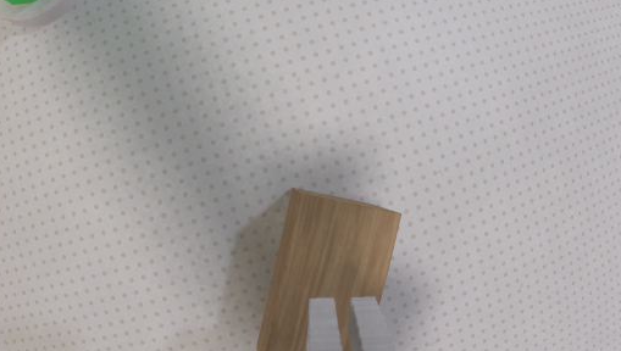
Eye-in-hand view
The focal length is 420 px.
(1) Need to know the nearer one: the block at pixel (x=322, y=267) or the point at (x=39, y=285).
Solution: The block at pixel (x=322, y=267)
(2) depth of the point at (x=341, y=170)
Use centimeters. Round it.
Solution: Around 27 cm
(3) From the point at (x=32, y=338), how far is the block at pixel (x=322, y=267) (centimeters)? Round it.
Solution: Around 23 cm
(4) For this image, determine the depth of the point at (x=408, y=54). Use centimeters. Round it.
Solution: Around 27 cm
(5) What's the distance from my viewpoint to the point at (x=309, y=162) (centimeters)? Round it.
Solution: Around 27 cm
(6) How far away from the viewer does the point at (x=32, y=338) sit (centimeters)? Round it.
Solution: Around 25 cm
